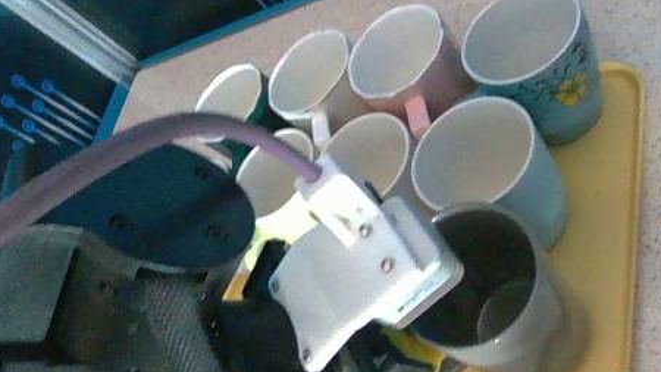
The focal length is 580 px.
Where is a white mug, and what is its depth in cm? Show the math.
Pixel: (312, 93)
Edges: (282, 116), (347, 64)
Size in pixels = sqrt((347 - 282)^2 + (116 - 64)^2) = 83 px
Real size ≈ 6.7 cm
Depth = focal length * real size / size in pixels = 580 * 6.7 / 83 = 46.8 cm
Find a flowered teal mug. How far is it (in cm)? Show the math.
Pixel: (528, 49)
Edges: (484, 93), (592, 43)
Size in pixels = sqrt((592 - 484)^2 + (93 - 43)^2) = 119 px
Real size ≈ 7.4 cm
Depth = focal length * real size / size in pixels = 580 * 7.4 / 119 = 36.1 cm
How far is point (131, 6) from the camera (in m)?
0.867
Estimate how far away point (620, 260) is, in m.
0.380
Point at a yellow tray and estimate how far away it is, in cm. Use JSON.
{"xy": [597, 250], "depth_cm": 39.2}
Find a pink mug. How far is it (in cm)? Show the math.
Pixel: (404, 66)
Edges: (369, 104), (448, 32)
Size in pixels = sqrt((448 - 369)^2 + (104 - 32)^2) = 107 px
Real size ≈ 7.5 cm
Depth = focal length * real size / size in pixels = 580 * 7.5 / 107 = 40.7 cm
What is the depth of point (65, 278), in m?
0.162
